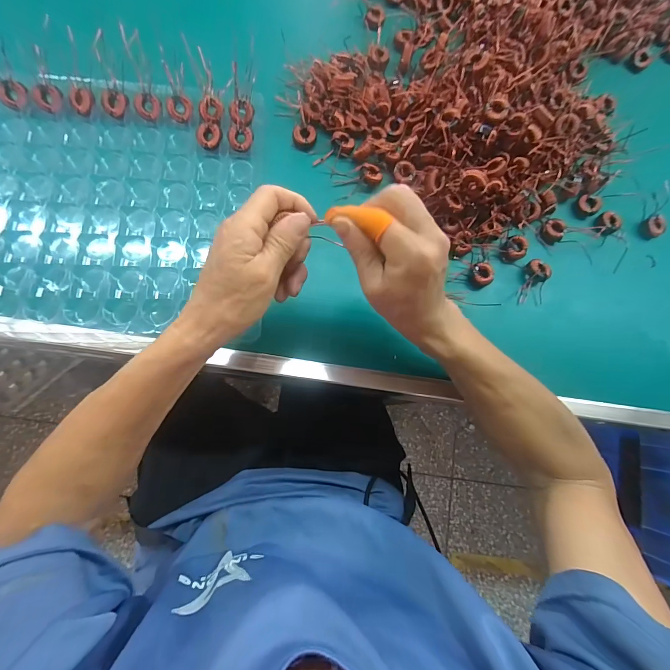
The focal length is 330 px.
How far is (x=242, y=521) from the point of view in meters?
0.350

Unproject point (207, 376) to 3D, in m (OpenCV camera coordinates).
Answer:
(-0.190, 0.062, 0.494)

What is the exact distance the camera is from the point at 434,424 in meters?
1.050

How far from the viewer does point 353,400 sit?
0.470 meters

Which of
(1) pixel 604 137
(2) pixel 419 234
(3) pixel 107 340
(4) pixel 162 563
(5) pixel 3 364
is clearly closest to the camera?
(2) pixel 419 234

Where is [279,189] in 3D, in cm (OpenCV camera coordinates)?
(-4.1, -10.6, 24.3)

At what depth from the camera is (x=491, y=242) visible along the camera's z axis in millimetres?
394

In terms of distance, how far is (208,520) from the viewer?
367mm

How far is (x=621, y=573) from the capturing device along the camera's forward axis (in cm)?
23.3

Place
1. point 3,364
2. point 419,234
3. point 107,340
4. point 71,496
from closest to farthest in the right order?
1. point 419,234
2. point 71,496
3. point 107,340
4. point 3,364

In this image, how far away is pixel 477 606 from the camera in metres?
0.201

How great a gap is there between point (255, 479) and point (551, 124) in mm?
543

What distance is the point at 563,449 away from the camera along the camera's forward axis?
287 mm

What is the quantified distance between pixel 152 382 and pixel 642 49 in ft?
2.427

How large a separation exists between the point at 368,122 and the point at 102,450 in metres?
0.431

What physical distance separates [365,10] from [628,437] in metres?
1.139

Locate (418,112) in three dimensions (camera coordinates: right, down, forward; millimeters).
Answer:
(98, -263, 393)

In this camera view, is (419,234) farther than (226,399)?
No

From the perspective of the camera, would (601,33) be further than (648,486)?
No

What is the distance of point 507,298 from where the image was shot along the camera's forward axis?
0.380 metres

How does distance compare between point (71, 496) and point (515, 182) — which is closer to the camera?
point (71, 496)

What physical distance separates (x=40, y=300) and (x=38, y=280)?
0.021 meters

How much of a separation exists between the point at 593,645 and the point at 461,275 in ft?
1.022
